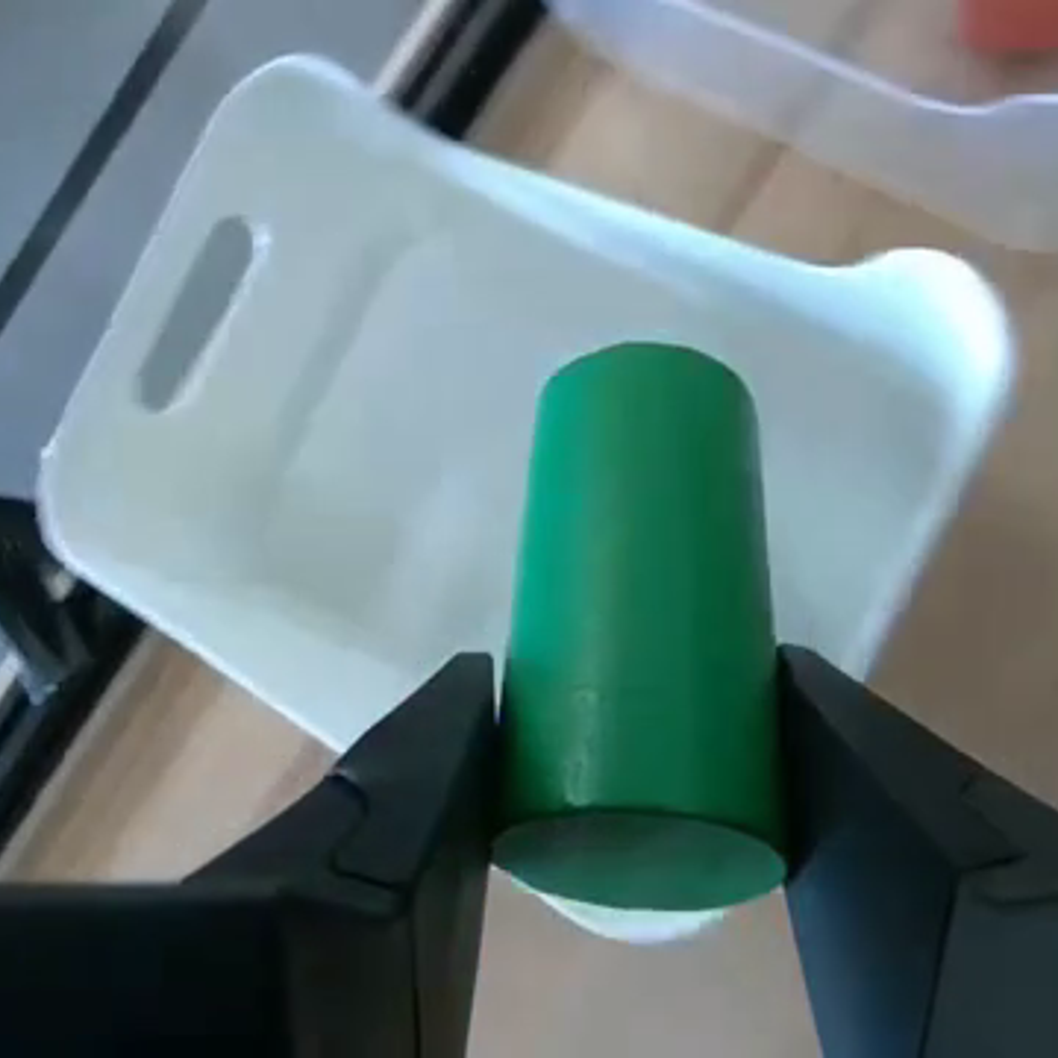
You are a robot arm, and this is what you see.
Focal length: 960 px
The true length of the green block, not its pixel size, is 2.5 in.
A grasp on the green block requires a jaw opening of about 1.0 in.
The depth at the green block is 3.6 in.
Relative to the camera, the white bin sits at a depth of 11.3 in.
